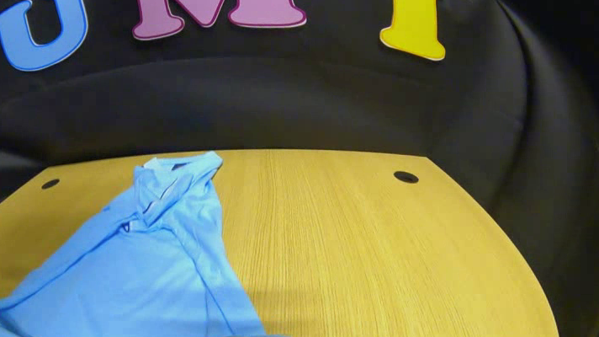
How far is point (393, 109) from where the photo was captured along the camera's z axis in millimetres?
610

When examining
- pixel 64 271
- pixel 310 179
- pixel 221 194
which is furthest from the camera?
pixel 310 179

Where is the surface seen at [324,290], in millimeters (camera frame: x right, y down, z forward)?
(33, 142, 261)

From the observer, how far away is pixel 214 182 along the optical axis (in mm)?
485

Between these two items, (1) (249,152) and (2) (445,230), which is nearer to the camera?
(2) (445,230)

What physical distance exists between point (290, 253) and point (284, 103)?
0.39m

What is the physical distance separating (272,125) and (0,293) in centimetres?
63.9

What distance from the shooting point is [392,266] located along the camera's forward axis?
0.30 metres

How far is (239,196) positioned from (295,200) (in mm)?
94

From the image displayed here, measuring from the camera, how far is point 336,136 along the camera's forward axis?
0.65m

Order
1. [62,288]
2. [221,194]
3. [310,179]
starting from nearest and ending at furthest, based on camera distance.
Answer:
[62,288]
[221,194]
[310,179]

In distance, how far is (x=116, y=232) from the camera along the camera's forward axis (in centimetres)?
30.7

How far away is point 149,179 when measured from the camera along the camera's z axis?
461mm

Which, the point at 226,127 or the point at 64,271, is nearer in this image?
the point at 64,271

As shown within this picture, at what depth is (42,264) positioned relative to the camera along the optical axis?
0.23 meters

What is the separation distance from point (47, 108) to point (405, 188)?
84.1cm

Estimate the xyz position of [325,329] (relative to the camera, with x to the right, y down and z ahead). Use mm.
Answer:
(35, 165, 212)

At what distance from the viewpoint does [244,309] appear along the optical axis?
0.22m

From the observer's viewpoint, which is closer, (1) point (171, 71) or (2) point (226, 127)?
(1) point (171, 71)

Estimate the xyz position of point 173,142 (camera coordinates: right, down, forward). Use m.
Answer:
(-0.298, -0.081, 0.606)

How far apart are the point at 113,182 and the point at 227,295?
42.6cm

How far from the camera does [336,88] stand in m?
0.57
